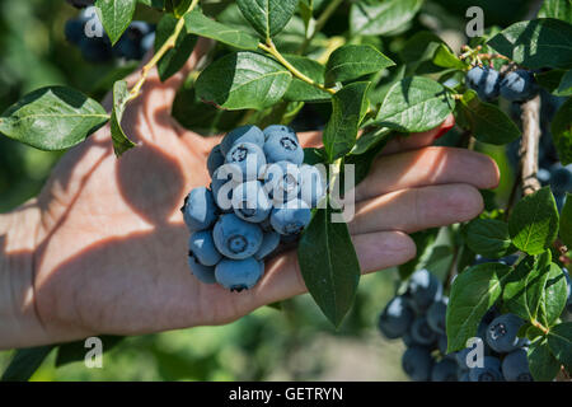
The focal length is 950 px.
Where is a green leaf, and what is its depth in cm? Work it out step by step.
Location: (329, 265)
Edge pixels: (319, 209), (338, 324)
Size in pixels = √((338 − 319)² + (324 − 209)²) = 117 px
Real size ≈ 4.2 cm
Depth = focal length × real size / size in pixels = 950 × 4.2 / 117 = 34.1 cm
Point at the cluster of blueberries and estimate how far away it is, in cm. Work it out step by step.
Location: (249, 205)
Edge pixels: (206, 282), (291, 129)
Size in pixels = √((291 − 206)² + (282 − 129)²) = 175 px
Real size ≈ 6.3 cm
Depth = focal length × real size / size in pixels = 950 × 6.3 / 175 = 34.2 cm
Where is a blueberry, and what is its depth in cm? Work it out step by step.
Location: (237, 237)
Edge pixels: (215, 227), (259, 247)
Size in pixels = √((259 − 215)² + (247 − 227)²) = 48 px
Real size ≈ 1.8 cm
Depth = focal length × real size / size in pixels = 950 × 1.8 / 48 = 35.6 cm
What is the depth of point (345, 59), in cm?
33.9
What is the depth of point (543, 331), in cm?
33.3
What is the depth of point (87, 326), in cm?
44.5
